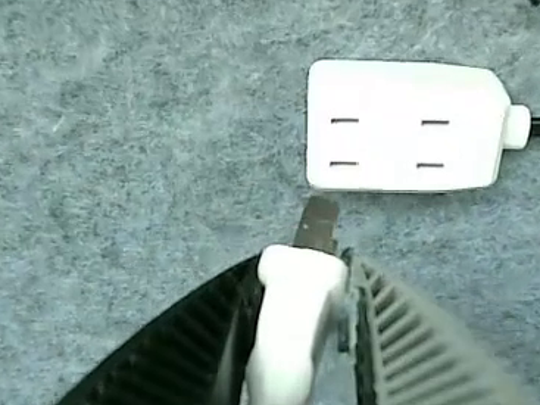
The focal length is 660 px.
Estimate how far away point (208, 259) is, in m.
0.213
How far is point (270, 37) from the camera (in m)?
0.175
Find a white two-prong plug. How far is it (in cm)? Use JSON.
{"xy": [292, 324], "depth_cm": 11.7}
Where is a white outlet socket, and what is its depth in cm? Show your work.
Pixel: (408, 125)
Edge pixels: (306, 124), (529, 129)
Apparent size = sqrt((529 - 306)^2 + (129 - 124)^2) = 223 px
Actual size: about 5.9 cm
Distance = focal length * actual size / apparent size = 660 * 5.9 / 223 = 17.5 cm
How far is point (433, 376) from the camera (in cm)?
9.5
